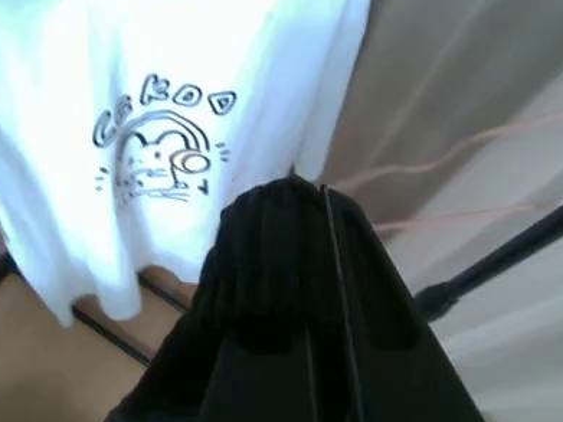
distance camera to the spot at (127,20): 0.38 meters
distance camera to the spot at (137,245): 0.78 meters
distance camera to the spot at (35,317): 1.11 meters
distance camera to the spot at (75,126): 0.45 meters
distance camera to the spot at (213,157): 0.59 meters
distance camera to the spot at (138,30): 0.40 meters
